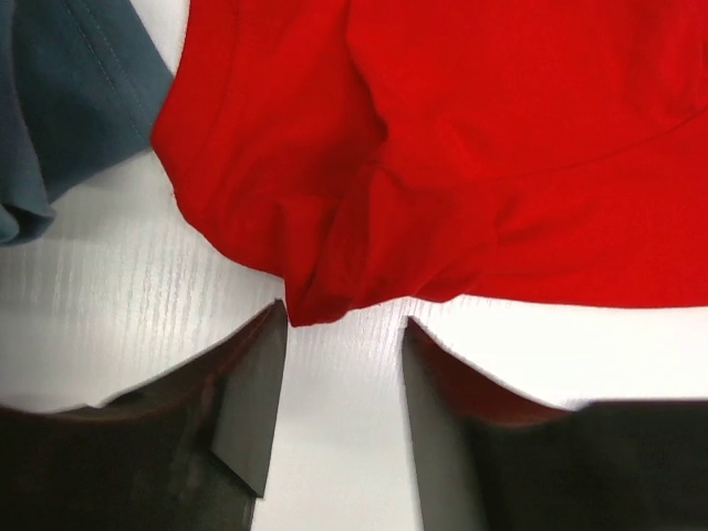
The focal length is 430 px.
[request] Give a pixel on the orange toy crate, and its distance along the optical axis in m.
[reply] Can't see any orange toy crate
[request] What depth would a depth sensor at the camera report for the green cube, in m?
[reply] Not in frame
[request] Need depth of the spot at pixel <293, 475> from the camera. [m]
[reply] 0.215
